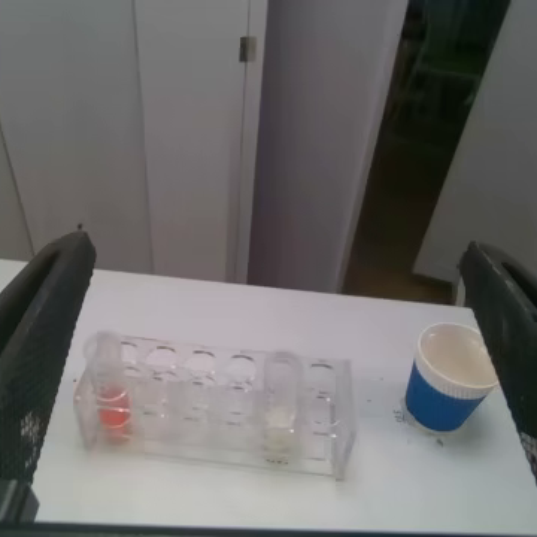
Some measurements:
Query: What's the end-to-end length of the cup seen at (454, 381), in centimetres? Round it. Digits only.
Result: 10
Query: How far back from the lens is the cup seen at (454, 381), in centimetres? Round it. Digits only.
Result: 41
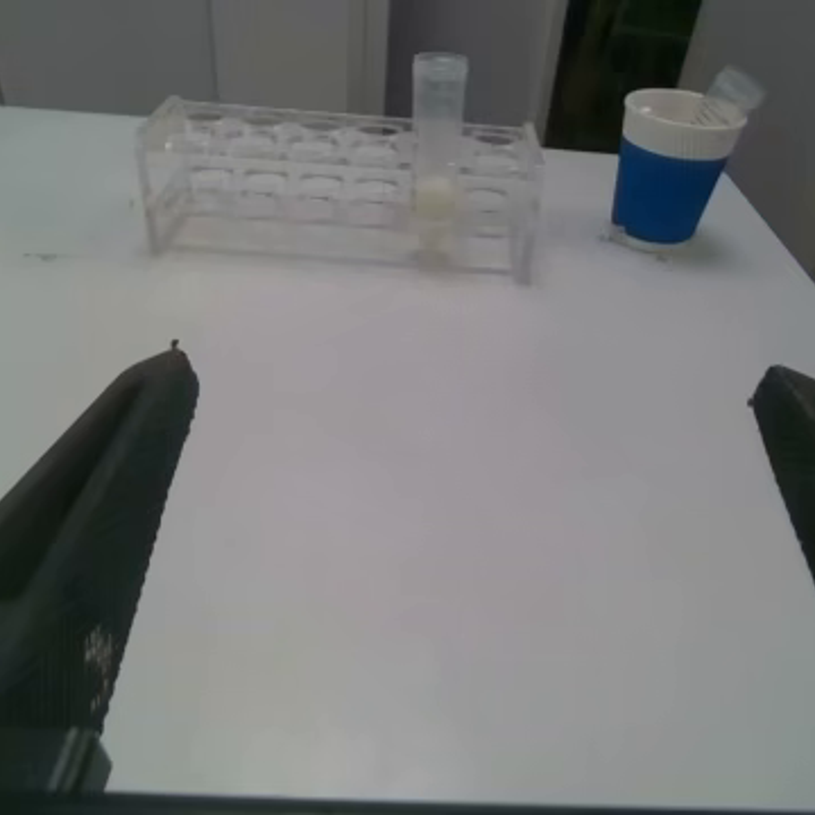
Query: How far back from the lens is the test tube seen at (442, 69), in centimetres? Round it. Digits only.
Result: 40
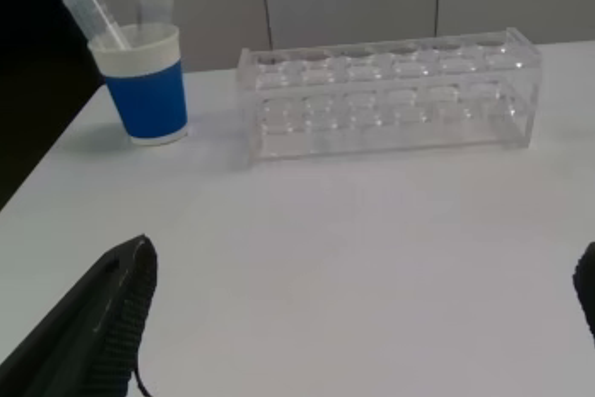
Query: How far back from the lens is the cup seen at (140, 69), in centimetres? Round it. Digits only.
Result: 46
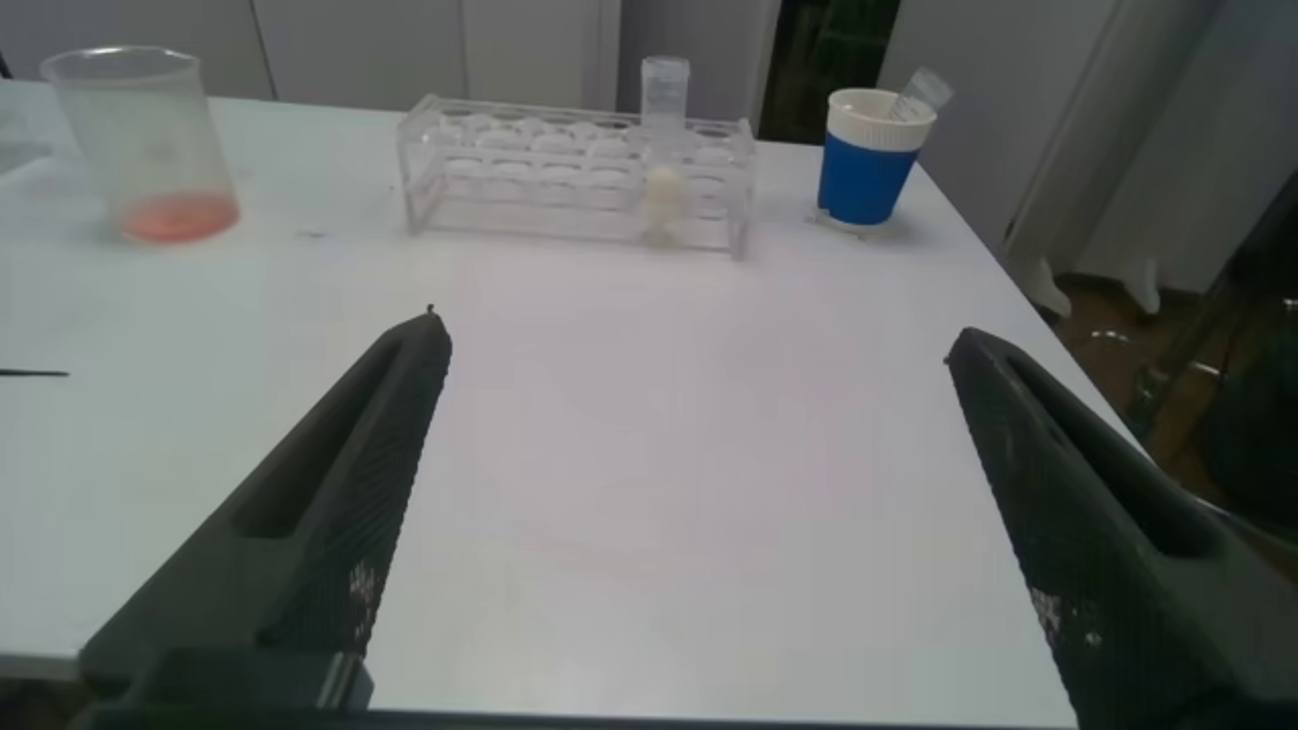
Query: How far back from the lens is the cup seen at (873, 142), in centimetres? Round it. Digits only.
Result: 46
